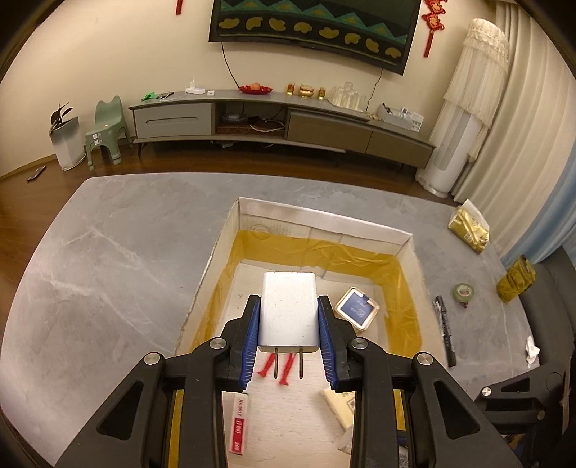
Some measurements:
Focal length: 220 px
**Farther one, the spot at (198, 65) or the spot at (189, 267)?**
The spot at (198, 65)

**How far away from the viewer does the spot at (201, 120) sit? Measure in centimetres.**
118.6 centimeters

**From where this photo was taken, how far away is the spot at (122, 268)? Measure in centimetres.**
28.4 centimeters

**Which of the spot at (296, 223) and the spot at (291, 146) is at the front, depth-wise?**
The spot at (296, 223)

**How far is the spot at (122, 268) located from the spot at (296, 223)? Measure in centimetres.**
28.4 centimeters

